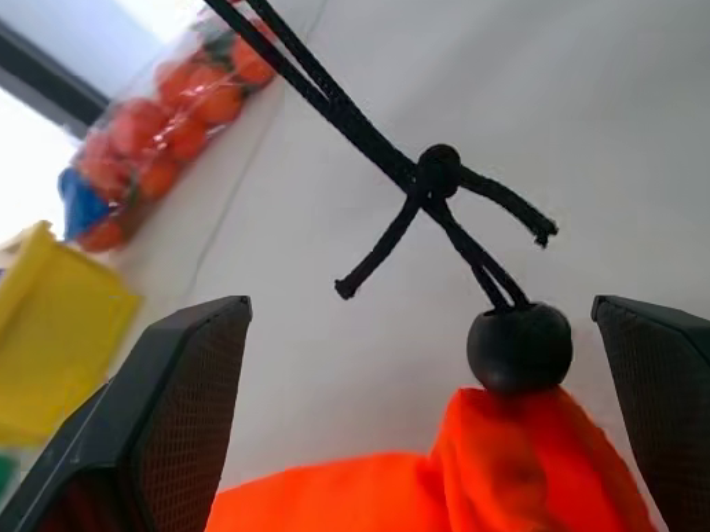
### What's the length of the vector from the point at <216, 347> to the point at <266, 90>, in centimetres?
Close to 35.9 cm.

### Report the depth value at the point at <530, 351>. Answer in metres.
0.098 m.

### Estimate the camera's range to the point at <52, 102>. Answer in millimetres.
Around 885 mm.

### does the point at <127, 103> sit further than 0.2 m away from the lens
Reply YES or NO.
YES

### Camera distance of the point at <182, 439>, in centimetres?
Close to 6.9 cm.

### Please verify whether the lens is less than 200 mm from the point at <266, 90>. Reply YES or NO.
NO

